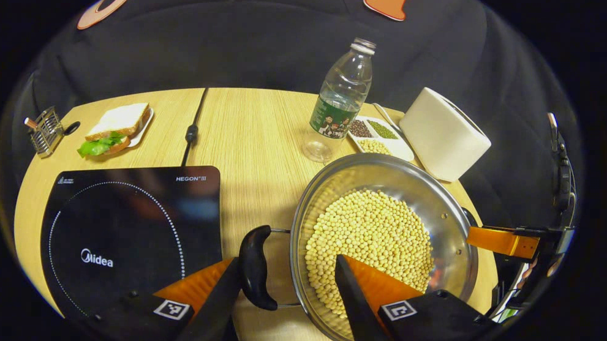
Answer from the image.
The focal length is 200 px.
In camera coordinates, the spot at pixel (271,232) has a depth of 20.8 centimeters.
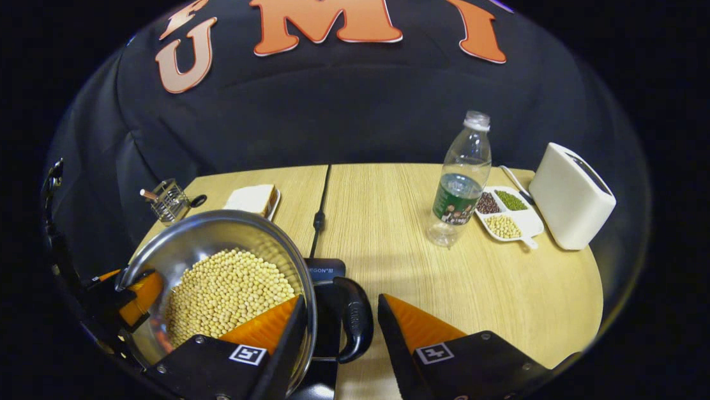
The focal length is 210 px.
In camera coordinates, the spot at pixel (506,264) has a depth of 24.5 centimeters.
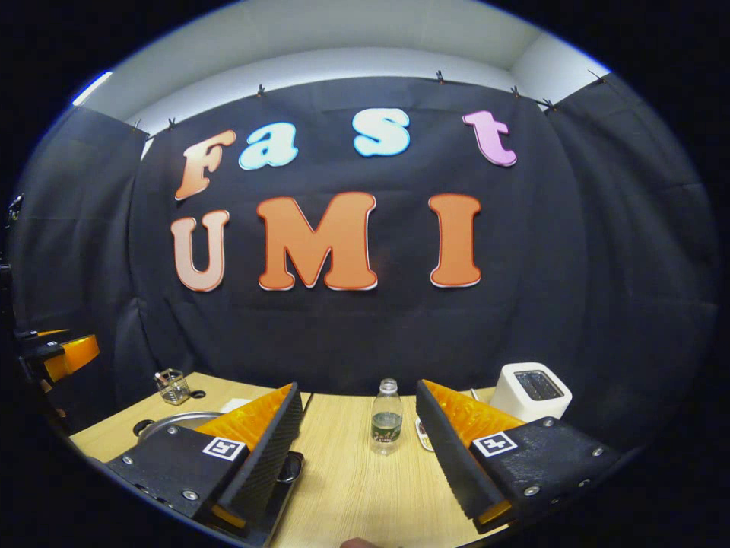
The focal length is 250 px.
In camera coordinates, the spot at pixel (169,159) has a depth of 74.6 centimeters.
